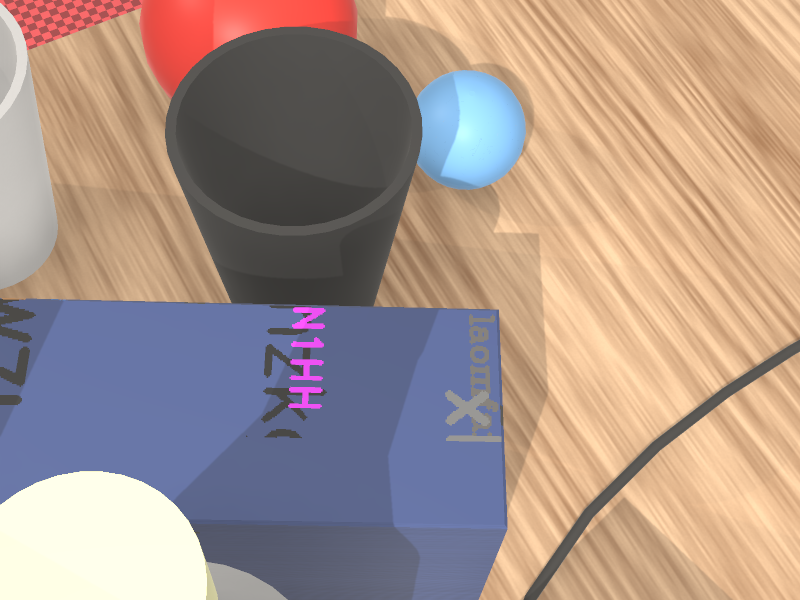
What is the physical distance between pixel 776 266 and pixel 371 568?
0.20m

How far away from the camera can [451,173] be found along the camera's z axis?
1.377 feet

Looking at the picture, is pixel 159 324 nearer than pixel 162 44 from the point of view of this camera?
Yes

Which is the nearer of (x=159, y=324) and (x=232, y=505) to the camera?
(x=232, y=505)

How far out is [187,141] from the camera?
347 millimetres

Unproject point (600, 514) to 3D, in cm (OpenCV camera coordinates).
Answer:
(6.5, 7.0, 38.8)

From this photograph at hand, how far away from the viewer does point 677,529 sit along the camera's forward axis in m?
0.39

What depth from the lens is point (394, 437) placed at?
29.8 cm

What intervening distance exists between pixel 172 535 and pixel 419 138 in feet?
0.69

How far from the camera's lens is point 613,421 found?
1.324ft

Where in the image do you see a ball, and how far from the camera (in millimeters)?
[469,129], 410 millimeters

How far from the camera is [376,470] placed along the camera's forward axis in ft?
0.96

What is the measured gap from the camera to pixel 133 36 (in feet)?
1.55

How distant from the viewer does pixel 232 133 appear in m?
0.37

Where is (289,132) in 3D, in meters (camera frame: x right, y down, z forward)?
(-0.036, -0.054, 0.386)

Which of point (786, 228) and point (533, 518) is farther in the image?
point (786, 228)

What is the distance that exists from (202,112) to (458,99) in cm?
9.9
